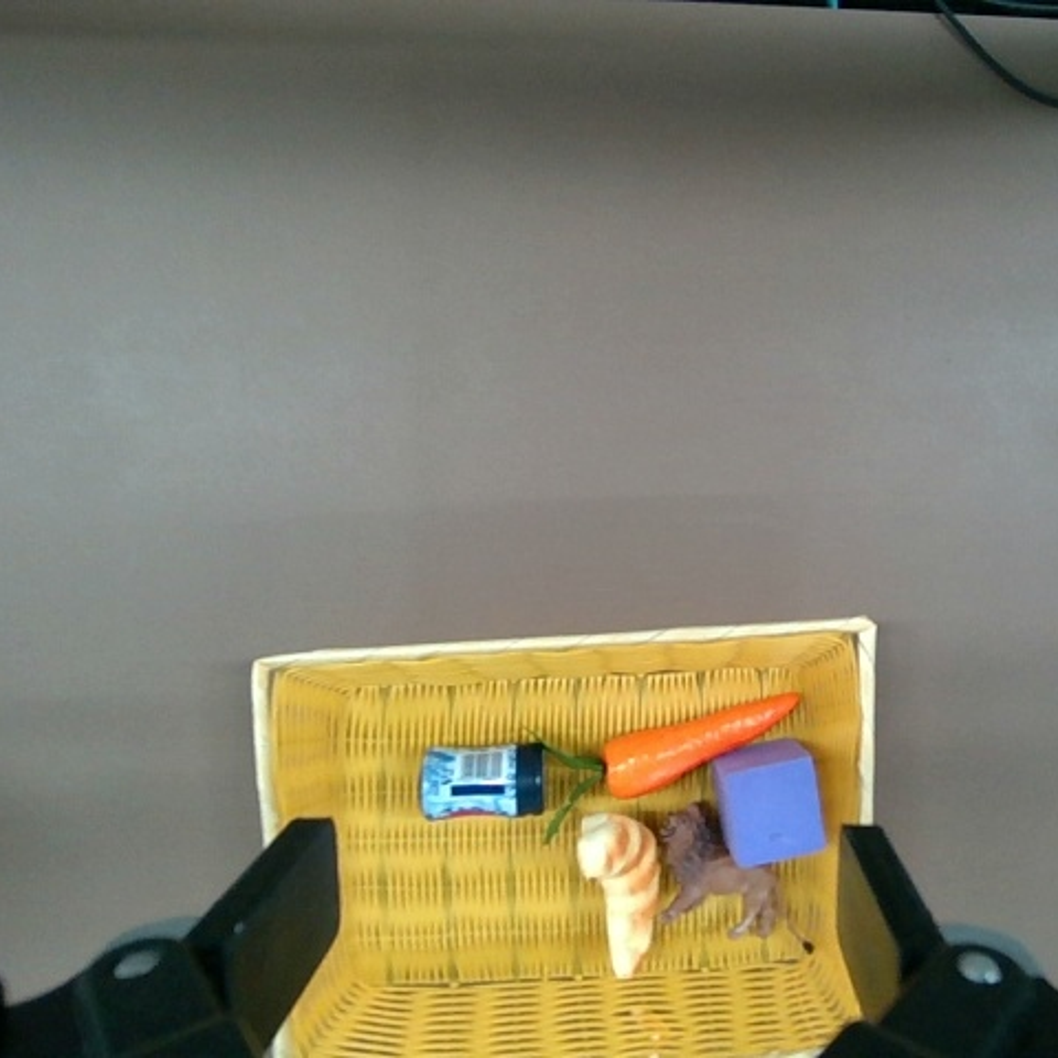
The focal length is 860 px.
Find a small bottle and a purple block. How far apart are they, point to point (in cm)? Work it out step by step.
Small bottle: at (488, 781), depth ≈ 54.7 cm
Purple block: at (768, 787), depth ≈ 55.3 cm
Offset in the image plane ≈ 18.1 cm
Depth offset = 55.3 - 54.7 = 0.6 cm
Distance = √(offset in the image plane² + depth offset²) = √(18.1² + 0.6²) = 18.1 cm
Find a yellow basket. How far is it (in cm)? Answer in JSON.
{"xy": [468, 948], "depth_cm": 59.7}
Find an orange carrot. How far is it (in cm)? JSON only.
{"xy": [651, 759], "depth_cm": 56.5}
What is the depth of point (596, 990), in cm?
59.1
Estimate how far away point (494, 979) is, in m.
0.598
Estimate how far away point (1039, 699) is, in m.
0.618
